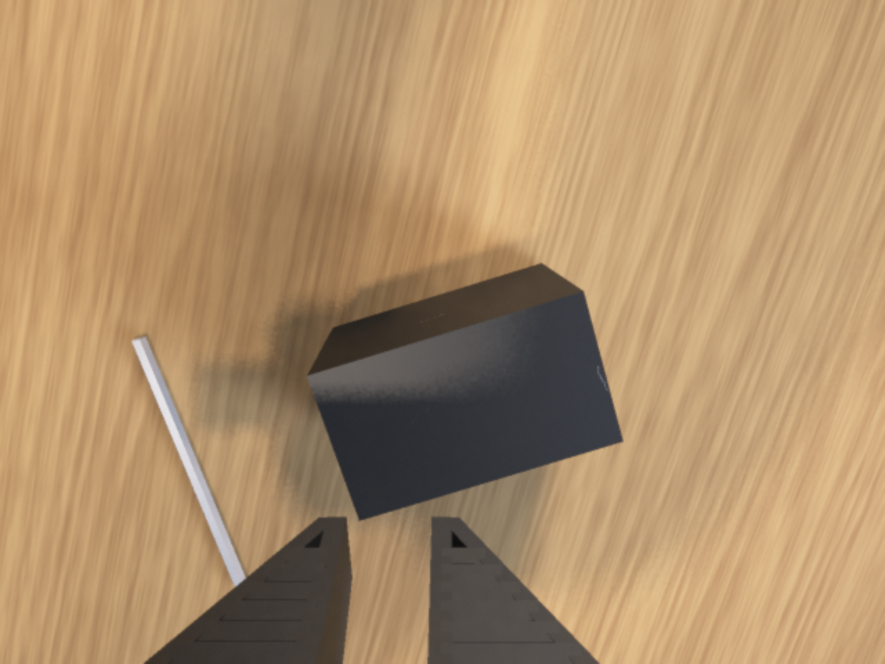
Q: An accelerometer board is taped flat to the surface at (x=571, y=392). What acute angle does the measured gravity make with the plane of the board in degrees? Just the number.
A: 90
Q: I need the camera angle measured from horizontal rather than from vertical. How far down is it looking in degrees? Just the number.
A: 77
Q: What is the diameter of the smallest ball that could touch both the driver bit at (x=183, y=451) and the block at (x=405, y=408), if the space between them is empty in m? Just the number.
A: 0.050
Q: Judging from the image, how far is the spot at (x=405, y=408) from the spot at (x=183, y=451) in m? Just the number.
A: 0.084
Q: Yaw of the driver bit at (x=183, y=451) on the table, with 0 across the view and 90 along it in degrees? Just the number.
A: 73
